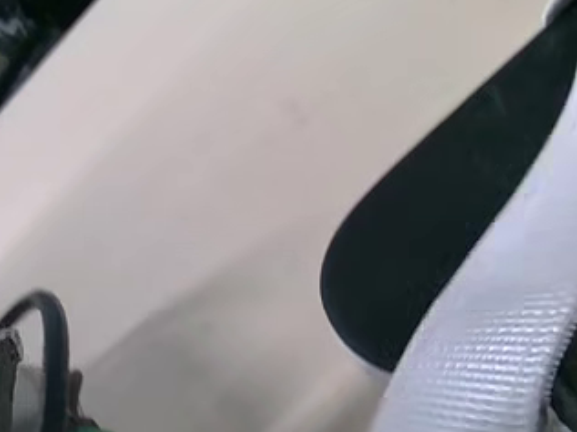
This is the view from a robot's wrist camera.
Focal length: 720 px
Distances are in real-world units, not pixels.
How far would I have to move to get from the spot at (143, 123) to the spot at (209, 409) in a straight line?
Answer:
0.218 m
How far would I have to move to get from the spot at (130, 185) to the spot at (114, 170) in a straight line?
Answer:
0.029 m
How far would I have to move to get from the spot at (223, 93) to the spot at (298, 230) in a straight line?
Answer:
0.127 m
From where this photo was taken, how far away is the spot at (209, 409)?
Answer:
0.260 m
